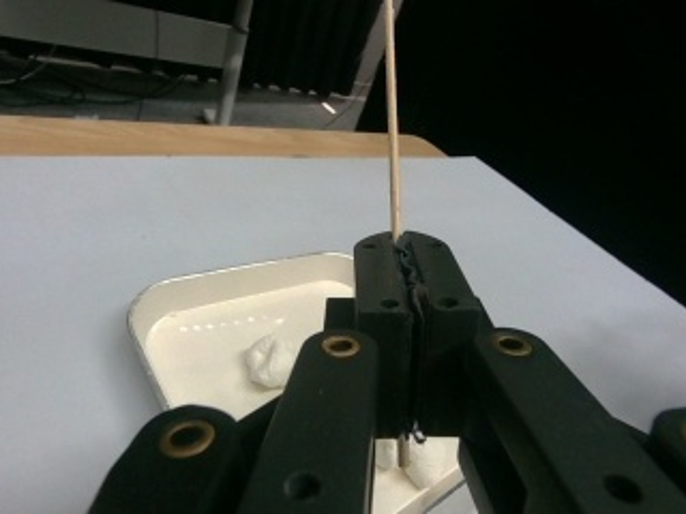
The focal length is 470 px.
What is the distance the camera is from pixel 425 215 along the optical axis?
42.4 cm

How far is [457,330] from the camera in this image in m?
0.078

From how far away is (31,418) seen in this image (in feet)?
0.580

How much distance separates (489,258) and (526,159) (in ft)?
2.049

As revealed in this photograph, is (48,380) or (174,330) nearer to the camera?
(48,380)

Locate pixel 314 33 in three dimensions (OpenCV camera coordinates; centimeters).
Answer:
(-13.5, -104.7, 217.2)

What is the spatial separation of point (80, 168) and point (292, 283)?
16.5 centimetres

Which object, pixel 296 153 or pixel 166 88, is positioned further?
pixel 166 88

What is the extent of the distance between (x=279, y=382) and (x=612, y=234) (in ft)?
2.528

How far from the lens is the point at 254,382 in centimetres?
21.8

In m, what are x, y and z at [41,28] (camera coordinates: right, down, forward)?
(-0.883, -0.670, 1.376)

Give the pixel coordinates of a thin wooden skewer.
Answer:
(393,118)

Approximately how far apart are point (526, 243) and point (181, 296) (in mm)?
339

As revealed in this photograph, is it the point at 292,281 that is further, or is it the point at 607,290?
the point at 607,290

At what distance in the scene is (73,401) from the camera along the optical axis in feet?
0.615

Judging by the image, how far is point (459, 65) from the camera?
1.082 meters

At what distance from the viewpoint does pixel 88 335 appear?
8.40 inches

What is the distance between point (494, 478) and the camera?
0.068 meters
